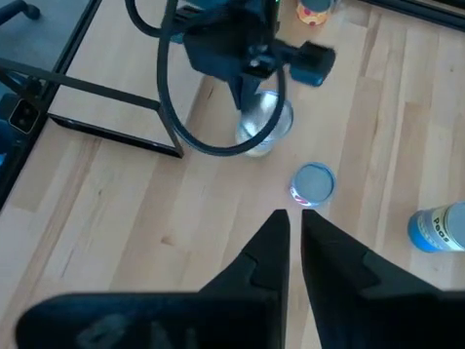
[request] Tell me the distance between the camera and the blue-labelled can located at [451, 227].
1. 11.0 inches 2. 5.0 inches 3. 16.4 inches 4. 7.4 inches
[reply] 3
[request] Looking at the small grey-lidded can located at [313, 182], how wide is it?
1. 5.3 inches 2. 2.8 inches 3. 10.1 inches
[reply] 2
